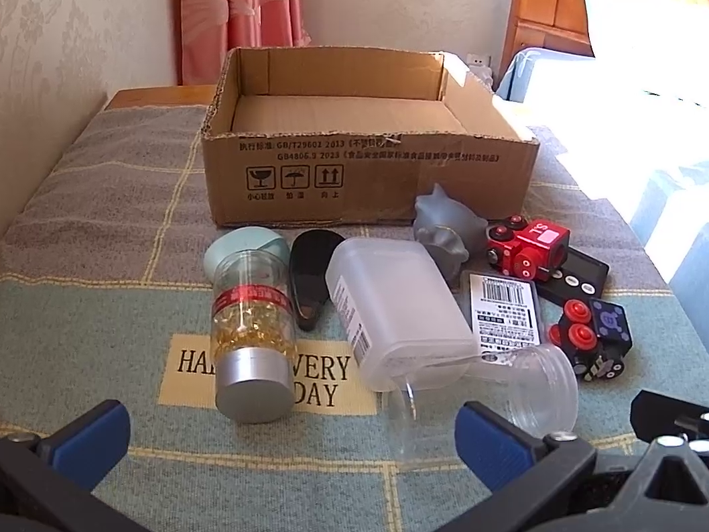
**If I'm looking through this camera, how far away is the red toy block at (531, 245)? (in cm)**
The red toy block at (531, 245) sits about 32.4 cm away.

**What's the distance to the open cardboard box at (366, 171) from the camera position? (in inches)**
13.8 in, roughly.

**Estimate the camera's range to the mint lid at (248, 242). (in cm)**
I'd say 33.6 cm.

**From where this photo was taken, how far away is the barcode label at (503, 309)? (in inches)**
It's roughly 12.1 in from the lens.

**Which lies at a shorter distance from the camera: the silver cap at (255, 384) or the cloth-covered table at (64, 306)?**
The silver cap is nearer the lens.

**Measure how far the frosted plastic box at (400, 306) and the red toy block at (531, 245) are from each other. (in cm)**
About 13.4 cm apart.

